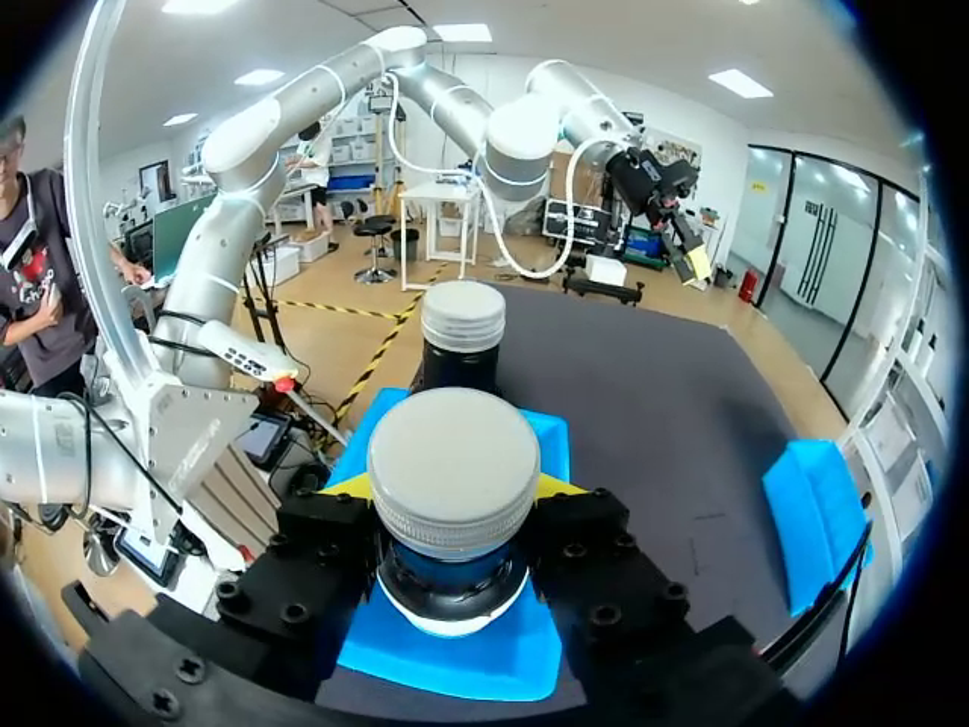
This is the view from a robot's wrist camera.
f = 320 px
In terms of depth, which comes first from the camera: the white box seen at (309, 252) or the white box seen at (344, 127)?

The white box seen at (309, 252) is closer.

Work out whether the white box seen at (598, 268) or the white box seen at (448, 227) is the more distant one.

The white box seen at (448, 227) is further.

